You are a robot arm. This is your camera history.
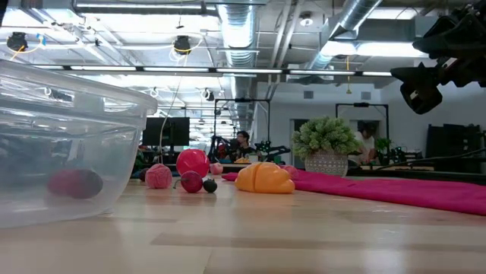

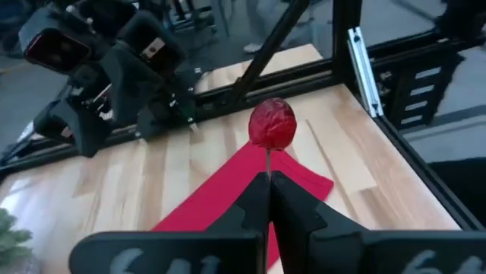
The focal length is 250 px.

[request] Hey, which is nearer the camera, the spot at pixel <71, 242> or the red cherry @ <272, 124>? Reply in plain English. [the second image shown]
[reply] The red cherry @ <272, 124>, I think.
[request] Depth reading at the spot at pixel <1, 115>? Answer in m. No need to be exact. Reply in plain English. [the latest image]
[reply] Close to 2.50 metres.
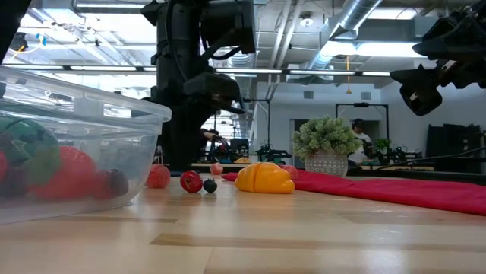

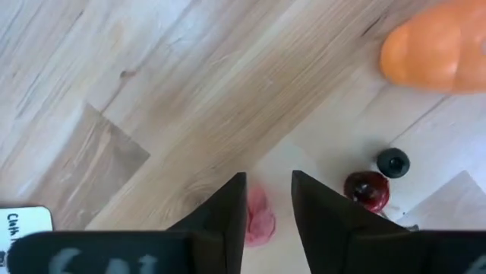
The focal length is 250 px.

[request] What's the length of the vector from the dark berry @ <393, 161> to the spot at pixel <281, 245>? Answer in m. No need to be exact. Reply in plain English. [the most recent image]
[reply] approx 0.08 metres
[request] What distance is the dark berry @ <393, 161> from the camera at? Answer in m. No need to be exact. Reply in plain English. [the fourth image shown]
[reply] Around 0.13 metres.
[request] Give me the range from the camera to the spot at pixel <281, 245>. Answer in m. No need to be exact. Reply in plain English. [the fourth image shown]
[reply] Roughly 0.15 metres from the viewpoint.
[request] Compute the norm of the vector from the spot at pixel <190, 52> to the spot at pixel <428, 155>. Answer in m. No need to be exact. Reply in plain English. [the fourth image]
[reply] About 0.14 metres, straight-line.
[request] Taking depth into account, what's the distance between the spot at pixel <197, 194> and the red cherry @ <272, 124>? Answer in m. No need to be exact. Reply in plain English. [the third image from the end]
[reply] Best guess: 0.29 metres.
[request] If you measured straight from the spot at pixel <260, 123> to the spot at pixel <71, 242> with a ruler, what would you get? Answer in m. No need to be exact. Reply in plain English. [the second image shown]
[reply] About 0.41 metres, straight-line.
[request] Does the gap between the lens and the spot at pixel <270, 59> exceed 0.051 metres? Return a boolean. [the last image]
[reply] True
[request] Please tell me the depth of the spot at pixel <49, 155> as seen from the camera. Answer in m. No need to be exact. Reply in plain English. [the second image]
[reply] The camera is 0.51 metres from the spot at pixel <49, 155>.
